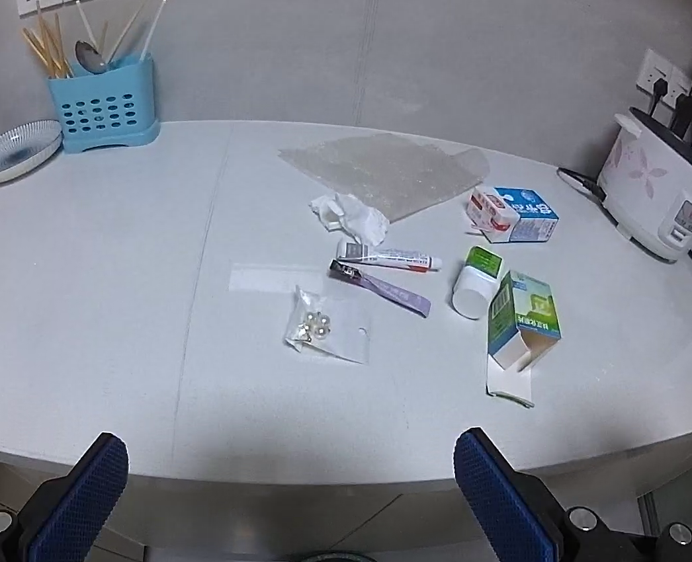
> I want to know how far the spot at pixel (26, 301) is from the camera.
That's 31.2 centimeters.
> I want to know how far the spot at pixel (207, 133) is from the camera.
That's 57.4 centimeters.
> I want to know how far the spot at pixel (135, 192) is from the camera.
That's 45.1 centimeters.
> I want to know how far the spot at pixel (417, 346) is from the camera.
That's 35.3 centimeters.
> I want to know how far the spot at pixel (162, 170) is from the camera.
That's 49.2 centimeters.
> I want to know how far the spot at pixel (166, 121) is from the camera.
That's 59.3 centimeters.
